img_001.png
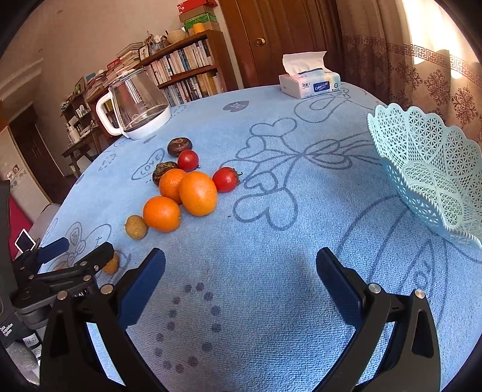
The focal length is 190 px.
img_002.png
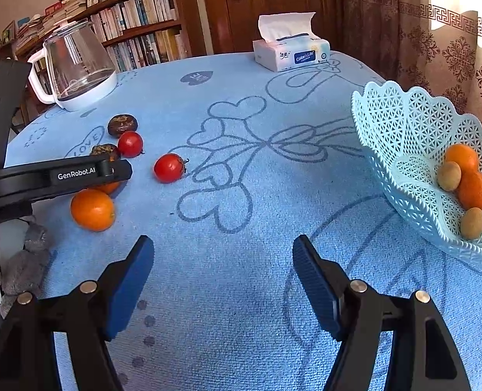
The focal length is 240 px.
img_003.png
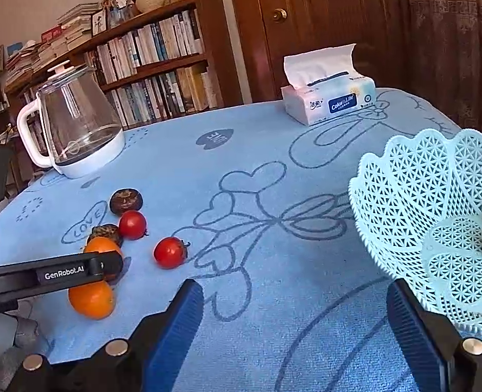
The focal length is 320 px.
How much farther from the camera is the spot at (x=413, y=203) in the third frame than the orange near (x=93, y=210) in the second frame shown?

6.0 cm

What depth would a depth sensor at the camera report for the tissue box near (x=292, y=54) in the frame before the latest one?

36.0 cm

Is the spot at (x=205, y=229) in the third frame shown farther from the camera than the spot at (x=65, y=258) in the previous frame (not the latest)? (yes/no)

Yes

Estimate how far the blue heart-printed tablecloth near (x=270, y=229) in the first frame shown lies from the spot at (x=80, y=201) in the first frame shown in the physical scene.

38.8 cm

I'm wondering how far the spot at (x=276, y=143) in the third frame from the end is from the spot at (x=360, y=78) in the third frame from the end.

94.0 cm

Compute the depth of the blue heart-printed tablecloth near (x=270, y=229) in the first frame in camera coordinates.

15.5 cm

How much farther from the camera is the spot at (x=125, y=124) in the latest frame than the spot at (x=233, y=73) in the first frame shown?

46.1 cm

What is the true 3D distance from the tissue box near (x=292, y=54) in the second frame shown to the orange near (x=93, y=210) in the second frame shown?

38.8 cm

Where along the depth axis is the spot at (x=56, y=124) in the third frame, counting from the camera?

50.3 cm

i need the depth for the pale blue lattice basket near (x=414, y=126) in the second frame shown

20.7 cm

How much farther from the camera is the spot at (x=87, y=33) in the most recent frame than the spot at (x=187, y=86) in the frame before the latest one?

96.6 cm

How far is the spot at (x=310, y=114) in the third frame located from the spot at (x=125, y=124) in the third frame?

141.9 cm

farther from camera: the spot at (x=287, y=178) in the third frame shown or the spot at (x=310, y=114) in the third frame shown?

The spot at (x=310, y=114) in the third frame shown

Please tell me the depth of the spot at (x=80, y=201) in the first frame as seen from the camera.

28.7 cm

